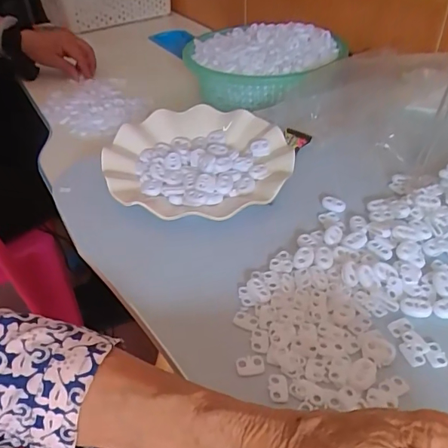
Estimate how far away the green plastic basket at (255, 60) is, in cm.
66.3
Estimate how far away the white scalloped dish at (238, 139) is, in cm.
46.1
